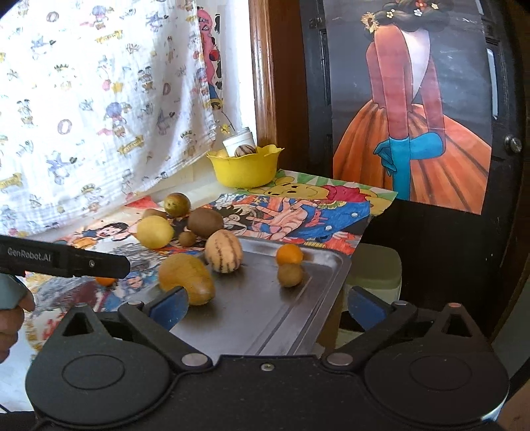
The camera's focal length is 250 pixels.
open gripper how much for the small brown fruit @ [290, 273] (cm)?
2.9
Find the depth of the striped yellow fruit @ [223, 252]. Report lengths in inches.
11.6
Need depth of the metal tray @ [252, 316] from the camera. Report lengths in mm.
236
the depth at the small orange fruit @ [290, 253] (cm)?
29.0
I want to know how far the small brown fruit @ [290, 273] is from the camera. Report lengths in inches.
10.5
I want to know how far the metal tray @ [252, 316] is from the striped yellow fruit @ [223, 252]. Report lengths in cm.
9.1
